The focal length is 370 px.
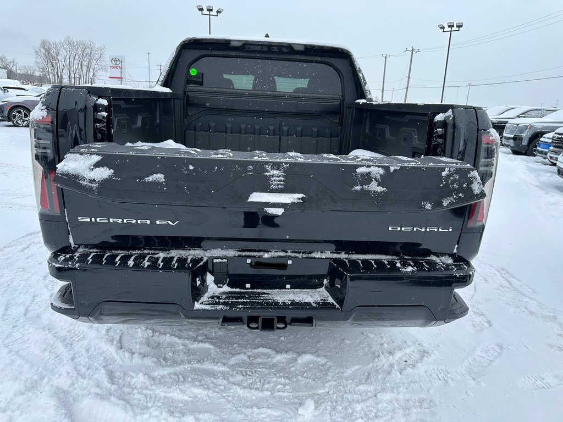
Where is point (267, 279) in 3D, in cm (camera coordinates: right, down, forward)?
(-8, 39, 212)

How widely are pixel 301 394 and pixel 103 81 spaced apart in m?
71.1

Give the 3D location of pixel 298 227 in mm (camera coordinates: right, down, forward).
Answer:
(87, 87, 1933)

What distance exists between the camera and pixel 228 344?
2.73m

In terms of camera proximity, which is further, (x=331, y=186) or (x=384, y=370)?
(x=384, y=370)

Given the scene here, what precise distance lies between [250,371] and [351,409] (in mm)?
676

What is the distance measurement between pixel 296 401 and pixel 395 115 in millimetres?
2197

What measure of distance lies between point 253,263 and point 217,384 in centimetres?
86

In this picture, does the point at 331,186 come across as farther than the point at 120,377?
No

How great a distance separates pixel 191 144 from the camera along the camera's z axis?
12.1 ft

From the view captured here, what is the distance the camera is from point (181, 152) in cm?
183

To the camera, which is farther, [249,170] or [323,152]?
[323,152]

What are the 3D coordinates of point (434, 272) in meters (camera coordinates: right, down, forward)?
(0.82, 0.33, 2.01)

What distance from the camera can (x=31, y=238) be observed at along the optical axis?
14.8 feet

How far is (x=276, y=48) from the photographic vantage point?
3447 mm

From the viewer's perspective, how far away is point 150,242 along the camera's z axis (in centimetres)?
198

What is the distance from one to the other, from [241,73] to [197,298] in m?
2.50

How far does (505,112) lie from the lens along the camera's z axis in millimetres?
18938

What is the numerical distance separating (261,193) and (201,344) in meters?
1.45

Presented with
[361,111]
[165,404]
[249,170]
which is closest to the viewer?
[249,170]

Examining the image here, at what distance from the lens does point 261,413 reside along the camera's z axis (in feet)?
6.93

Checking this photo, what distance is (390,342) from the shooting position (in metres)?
2.85

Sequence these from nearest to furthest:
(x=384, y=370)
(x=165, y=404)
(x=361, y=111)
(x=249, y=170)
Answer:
(x=249, y=170) < (x=165, y=404) < (x=384, y=370) < (x=361, y=111)
